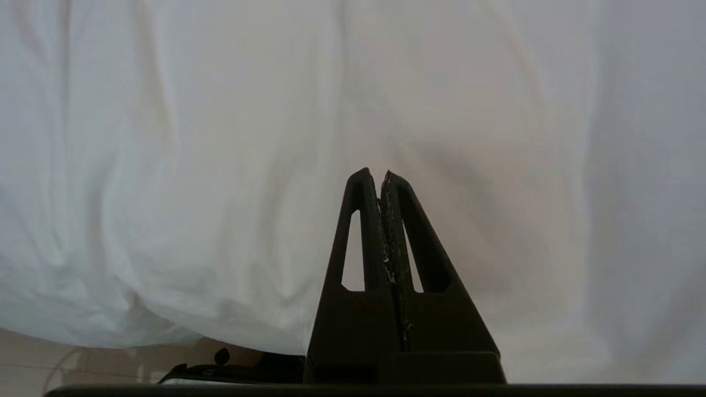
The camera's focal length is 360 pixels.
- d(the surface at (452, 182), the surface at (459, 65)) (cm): 5.8
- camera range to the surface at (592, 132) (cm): 16.8
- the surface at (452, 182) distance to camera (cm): 18.2
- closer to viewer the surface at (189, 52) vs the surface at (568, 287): surface at (568, 287)
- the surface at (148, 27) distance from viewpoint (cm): 23.7
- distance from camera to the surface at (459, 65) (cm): 17.5
